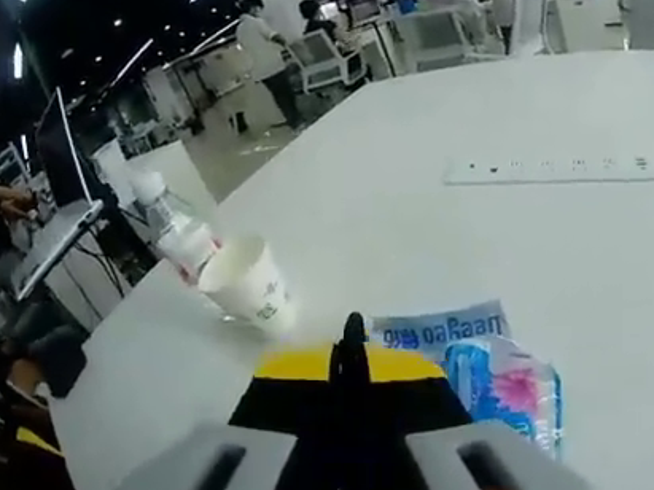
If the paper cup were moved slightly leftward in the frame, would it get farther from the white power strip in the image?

yes

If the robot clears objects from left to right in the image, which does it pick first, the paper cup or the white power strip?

the paper cup

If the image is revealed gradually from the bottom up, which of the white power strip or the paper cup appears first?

the paper cup

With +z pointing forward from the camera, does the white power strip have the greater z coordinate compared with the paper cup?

yes

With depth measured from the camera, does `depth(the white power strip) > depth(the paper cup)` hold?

yes

